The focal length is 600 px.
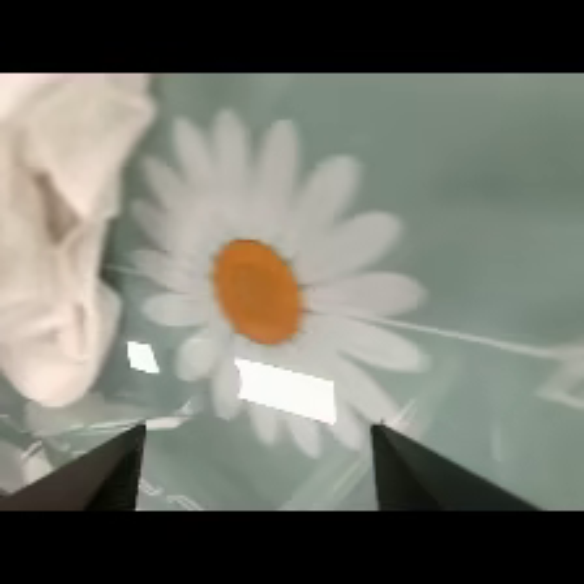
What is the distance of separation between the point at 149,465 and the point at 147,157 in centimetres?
16.1

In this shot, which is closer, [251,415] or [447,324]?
[447,324]

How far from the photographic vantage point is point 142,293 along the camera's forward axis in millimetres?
255

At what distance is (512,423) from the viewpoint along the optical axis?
0.17m

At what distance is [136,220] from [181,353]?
59 millimetres

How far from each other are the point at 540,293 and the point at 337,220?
0.200ft

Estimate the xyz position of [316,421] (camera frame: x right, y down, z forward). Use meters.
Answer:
(0.024, 0.036, 0.224)

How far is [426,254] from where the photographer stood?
0.17 m

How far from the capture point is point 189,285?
235 millimetres

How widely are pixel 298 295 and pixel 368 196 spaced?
4.5 cm

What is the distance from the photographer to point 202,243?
0.22 m

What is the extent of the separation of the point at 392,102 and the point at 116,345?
0.574ft

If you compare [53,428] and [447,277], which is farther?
[53,428]

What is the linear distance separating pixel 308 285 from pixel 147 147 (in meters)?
0.08

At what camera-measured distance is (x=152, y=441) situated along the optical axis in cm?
29.8

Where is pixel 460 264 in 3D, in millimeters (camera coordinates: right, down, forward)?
(57, -17, 165)

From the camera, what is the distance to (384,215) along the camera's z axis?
0.568 feet

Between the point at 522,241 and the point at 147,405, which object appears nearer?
the point at 522,241

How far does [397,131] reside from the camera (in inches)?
6.36

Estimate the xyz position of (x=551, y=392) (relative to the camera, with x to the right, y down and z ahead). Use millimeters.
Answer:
(82, 19, 165)

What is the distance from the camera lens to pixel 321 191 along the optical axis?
18.2 cm

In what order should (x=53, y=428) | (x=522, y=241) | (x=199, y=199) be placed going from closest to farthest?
(x=522, y=241)
(x=199, y=199)
(x=53, y=428)

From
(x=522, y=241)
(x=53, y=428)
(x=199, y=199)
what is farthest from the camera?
(x=53, y=428)
